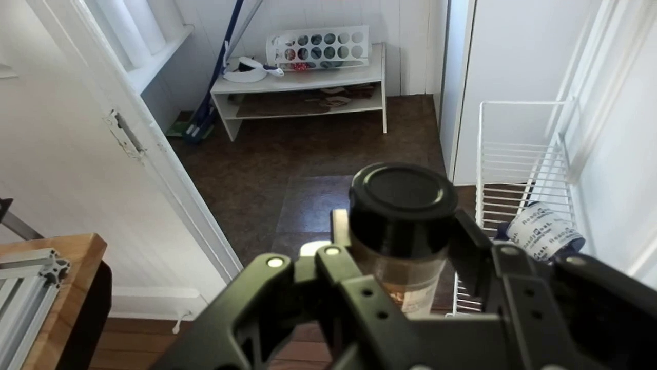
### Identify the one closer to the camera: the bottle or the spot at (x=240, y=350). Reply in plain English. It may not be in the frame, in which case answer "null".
The spot at (x=240, y=350) is closest.

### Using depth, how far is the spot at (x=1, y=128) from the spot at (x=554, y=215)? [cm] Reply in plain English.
Looks like 86.4 cm.

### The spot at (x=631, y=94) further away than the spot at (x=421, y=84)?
no

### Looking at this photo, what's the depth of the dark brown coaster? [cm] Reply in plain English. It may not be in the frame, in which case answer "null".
null

